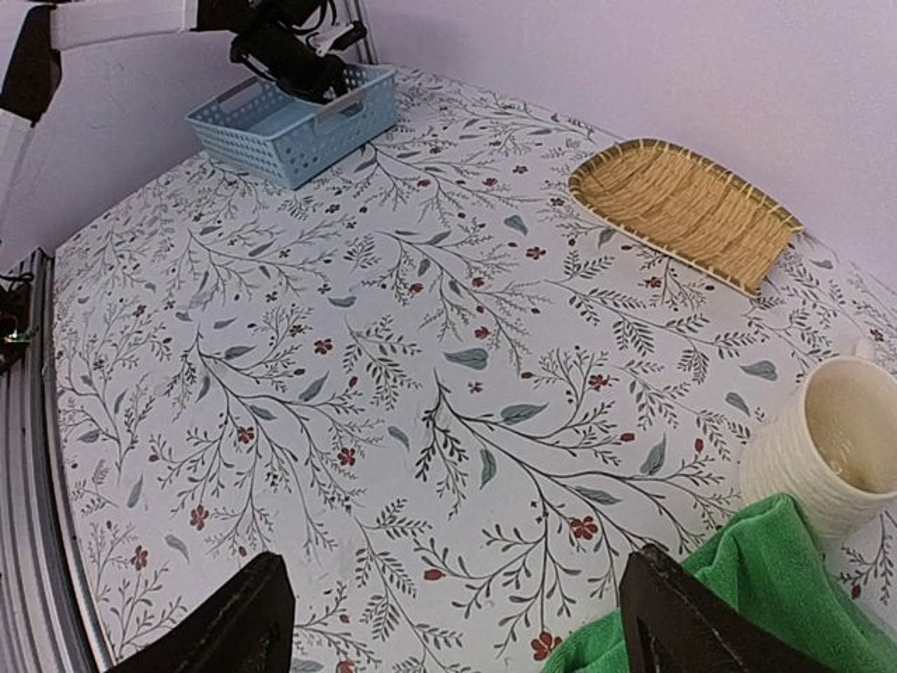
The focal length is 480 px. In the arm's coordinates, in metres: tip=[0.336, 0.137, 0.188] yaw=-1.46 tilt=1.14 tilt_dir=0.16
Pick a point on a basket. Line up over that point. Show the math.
Basket: at (665, 195)
Going straight down, the gripper lands at: (494, 634)
Gap right in the picture ≈ 0.200 m
Gap up in the picture ≈ 0.361 m
Picture right, in the arm's axes = (cos(yaw), sin(yaw)) = (cos(-1.46), sin(-1.46)) = (0.111, -0.994)
Picture up, in the arm's axes = (-sin(yaw), cos(yaw)) = (0.994, 0.111)
Move = gap right × picture right + gap up × picture up = 0.200 × (0.111, -0.994) + 0.361 × (0.994, 0.111) = (0.381, -0.159) m
Goal = tip + move = (0.336, 0.137) + (0.381, -0.159) = (0.717, -0.022) m
Distance to move = √(0.381² + (-0.159)²) = 0.413 m
Lined up before moving (within 0.02 m)? 0.413 ≥ 0.02, so no
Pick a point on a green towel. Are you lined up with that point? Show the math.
Green towel: at (761, 564)
Going straight down, the gripper lands at: (494, 634)
Gap right in the picture ≈ 0.145 m
Gap up in the picture ≈ 0.010 m
Picture right, in the arm's axes = (cos(yaw), sin(yaw)) = (cos(-1.46), sin(-1.46)) = (0.111, -0.994)
Picture up, in the arm's axes = (-sin(yaw), cos(yaw)) = (0.994, 0.111)
Move = gap right × picture right + gap up × picture up = 0.145 × (0.111, -0.994) + 0.010 × (0.994, 0.111) = (0.026, -0.143) m
Goal = tip + move = (0.336, 0.137) + (0.026, -0.143) = (0.362, -0.006) m
Distance to move = √(0.026² + (-0.143)²) = 0.145 m
Lined up (within 0.02 m)? 0.145 ≥ 0.02, so no
